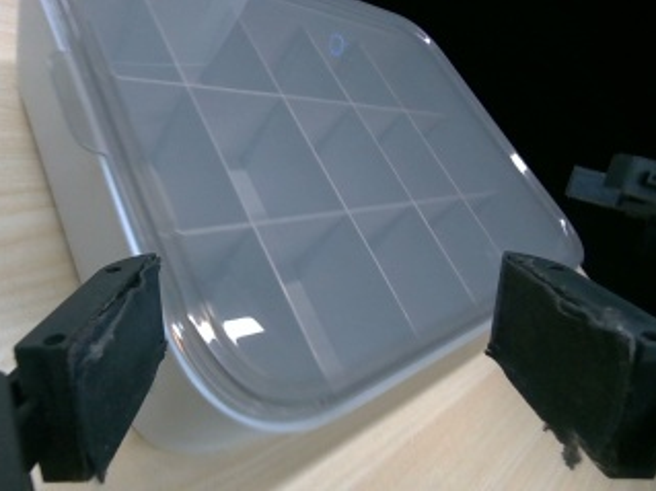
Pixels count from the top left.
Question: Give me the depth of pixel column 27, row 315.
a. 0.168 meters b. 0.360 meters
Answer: a

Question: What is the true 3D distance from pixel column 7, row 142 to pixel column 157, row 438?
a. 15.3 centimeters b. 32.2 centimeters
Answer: a

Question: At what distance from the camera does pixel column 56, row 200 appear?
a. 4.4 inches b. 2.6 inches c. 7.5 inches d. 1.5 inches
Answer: c

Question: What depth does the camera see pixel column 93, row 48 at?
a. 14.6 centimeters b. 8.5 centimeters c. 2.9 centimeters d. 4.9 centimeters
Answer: a

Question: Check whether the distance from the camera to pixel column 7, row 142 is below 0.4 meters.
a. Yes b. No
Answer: a

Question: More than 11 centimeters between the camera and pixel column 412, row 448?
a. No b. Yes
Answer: b

